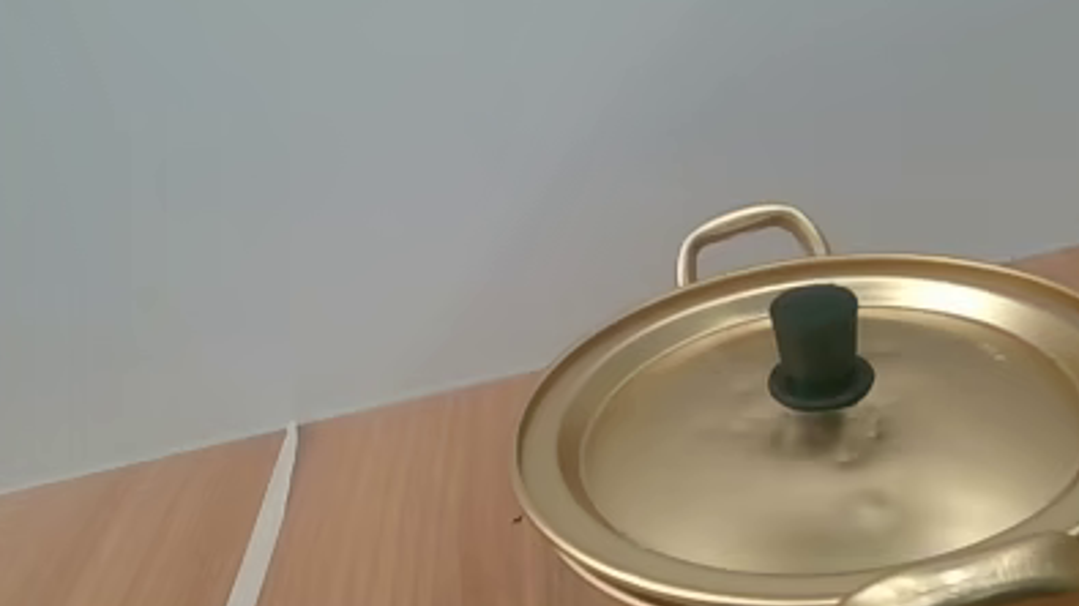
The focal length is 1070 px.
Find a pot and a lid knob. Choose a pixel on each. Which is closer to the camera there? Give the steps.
Pot: pixel (859, 555), depth ≈ 23.3 cm
Lid knob: pixel (818, 348), depth ≈ 26.8 cm
Comparison: 23.3 < 26.8
Closer to the camera: pot
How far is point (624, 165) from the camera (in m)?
0.46
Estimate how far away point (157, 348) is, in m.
0.48
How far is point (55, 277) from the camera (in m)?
0.46
